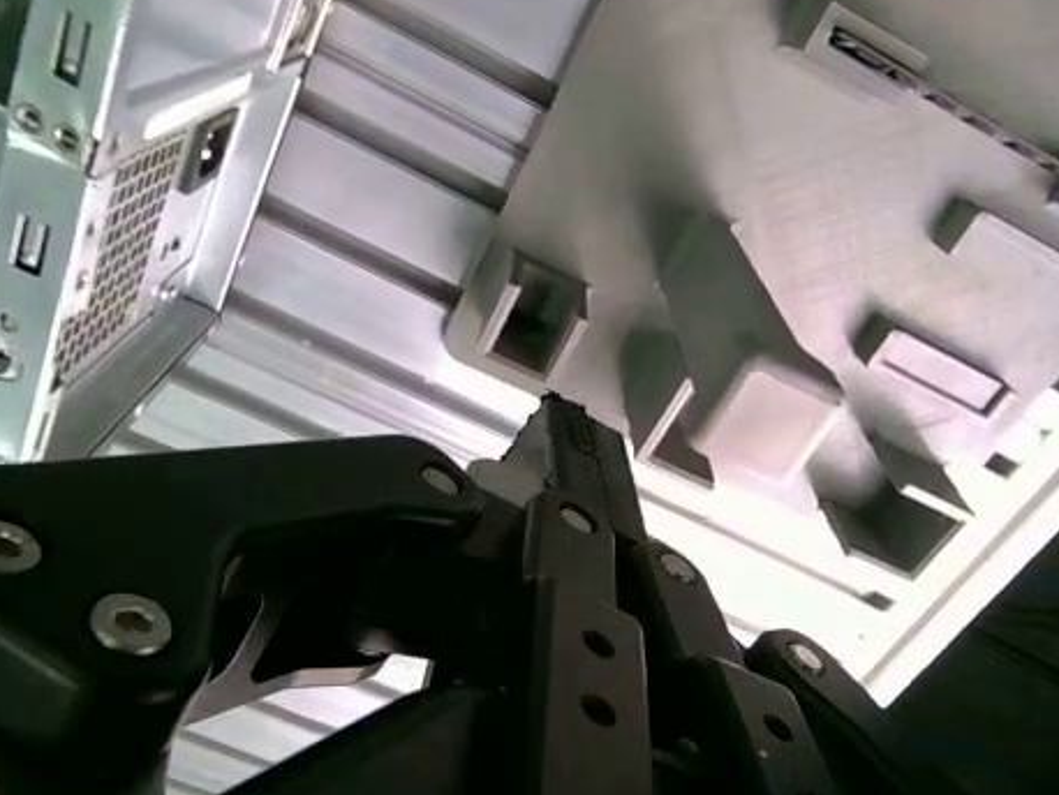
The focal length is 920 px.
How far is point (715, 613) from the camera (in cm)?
12.5
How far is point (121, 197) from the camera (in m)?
0.23
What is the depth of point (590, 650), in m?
0.10
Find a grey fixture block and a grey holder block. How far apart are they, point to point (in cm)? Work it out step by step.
Grey fixture block: pixel (886, 347), depth ≈ 33.1 cm
Grey holder block: pixel (916, 509), depth ≈ 36.4 cm
Gap in the image plane ≈ 6.4 cm
Depth gap = 36.4 − 33.1 = 3.3 cm
Distance = √(gap in the image plane² + depth gap²) = √(6.4² + 3.3²) = 7.2 cm
